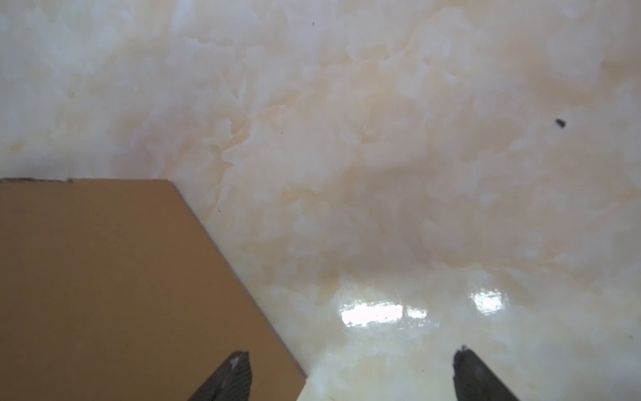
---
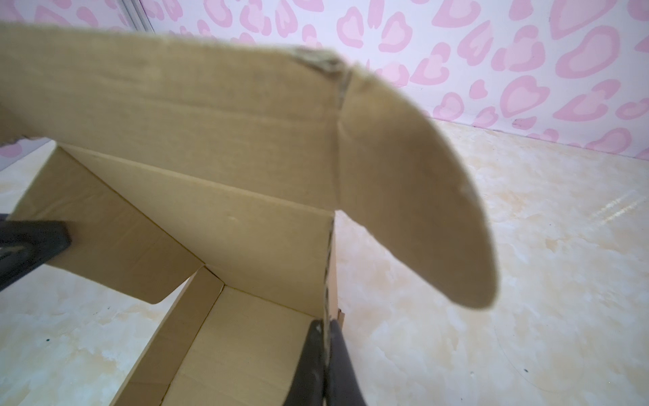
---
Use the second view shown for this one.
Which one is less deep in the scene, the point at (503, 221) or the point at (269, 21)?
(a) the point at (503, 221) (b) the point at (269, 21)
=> a
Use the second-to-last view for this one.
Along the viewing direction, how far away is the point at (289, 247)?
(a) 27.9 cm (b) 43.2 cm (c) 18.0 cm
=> c
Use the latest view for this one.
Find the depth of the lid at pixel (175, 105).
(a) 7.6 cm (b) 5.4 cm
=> b
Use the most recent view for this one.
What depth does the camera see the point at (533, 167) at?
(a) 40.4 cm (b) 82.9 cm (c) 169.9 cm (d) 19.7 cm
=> a
